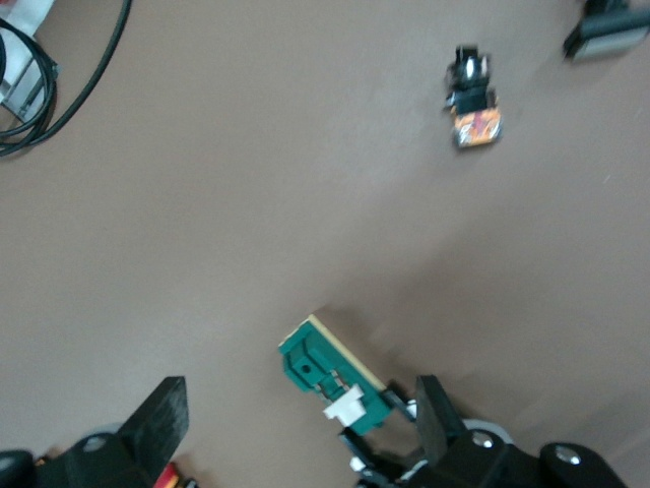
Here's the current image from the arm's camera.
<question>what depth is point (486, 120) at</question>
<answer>Approximately 12.0 inches.</answer>
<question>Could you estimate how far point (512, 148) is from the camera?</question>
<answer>13.0 inches, roughly.</answer>
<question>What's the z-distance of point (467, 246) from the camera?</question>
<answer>13.8 inches, roughly.</answer>
